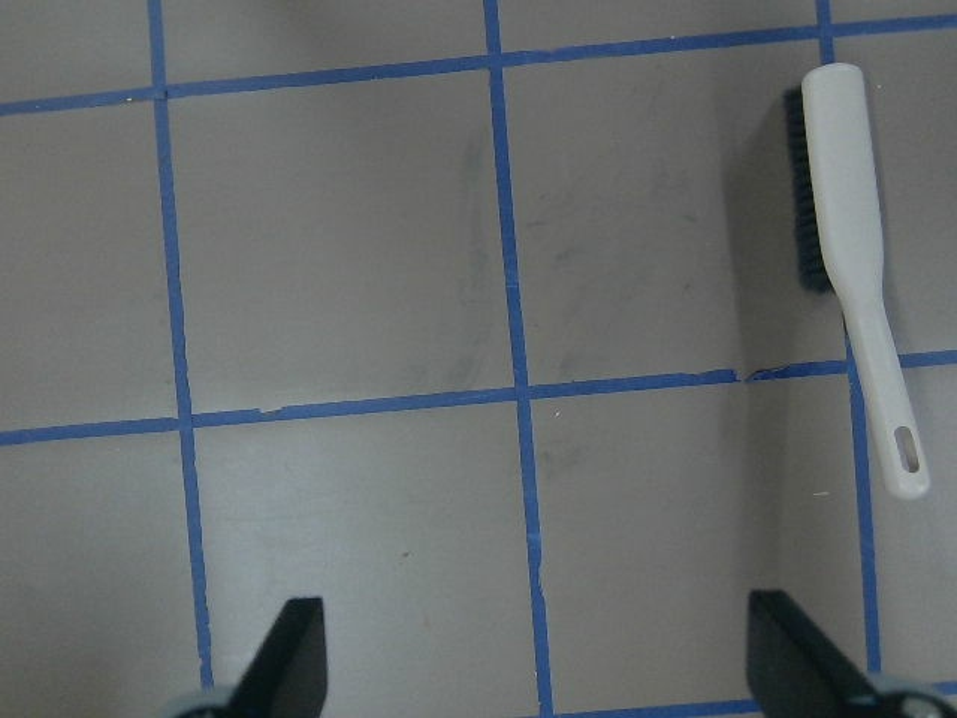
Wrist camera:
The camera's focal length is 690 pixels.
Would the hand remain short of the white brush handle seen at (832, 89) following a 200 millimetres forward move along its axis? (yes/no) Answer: yes
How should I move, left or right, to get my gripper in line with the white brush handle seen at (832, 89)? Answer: Looks like right.
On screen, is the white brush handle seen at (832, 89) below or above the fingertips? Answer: The white brush handle seen at (832, 89) appears above the fingertips in the photo.
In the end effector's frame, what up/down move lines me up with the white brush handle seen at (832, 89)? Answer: Move the gripper 207 millimetres up.
